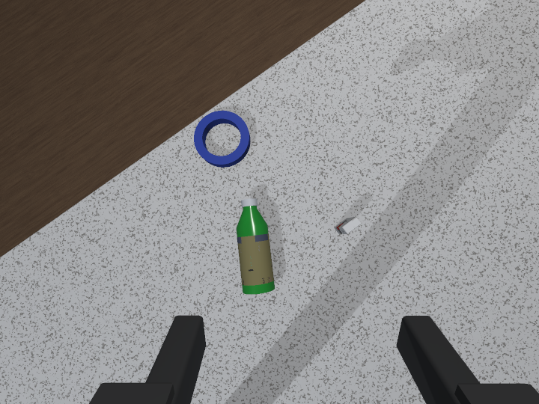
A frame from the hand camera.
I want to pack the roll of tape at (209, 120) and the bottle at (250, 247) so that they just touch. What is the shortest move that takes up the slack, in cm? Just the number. 8
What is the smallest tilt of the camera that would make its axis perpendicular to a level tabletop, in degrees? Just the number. 6
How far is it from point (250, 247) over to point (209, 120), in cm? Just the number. 26
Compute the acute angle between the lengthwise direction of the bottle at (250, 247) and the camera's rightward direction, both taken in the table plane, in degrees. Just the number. 83
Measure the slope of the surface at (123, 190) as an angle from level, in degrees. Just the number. 0
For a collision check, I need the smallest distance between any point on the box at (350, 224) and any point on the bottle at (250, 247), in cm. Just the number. 13
